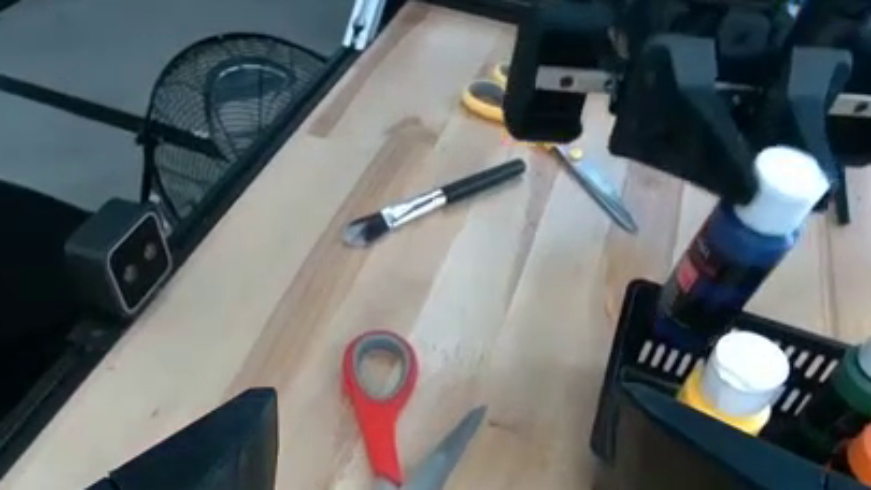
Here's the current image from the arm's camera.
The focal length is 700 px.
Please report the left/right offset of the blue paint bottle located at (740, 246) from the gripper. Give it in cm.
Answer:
right by 12.5 cm
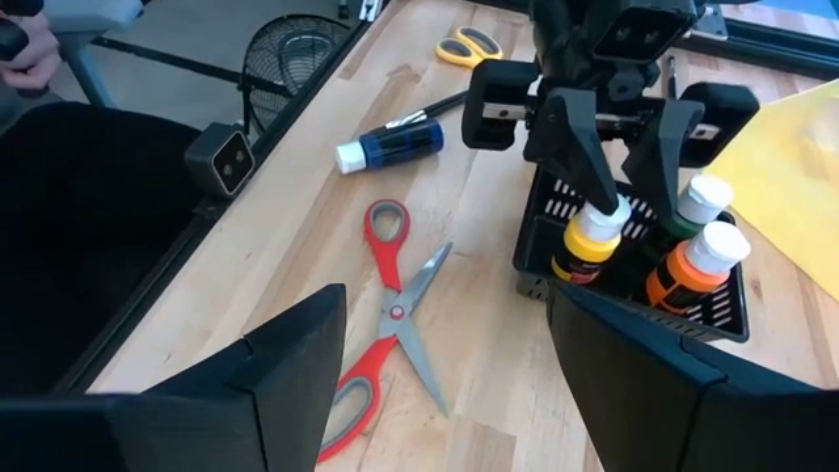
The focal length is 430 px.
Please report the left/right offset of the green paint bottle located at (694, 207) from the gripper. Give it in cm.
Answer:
right by 17.0 cm
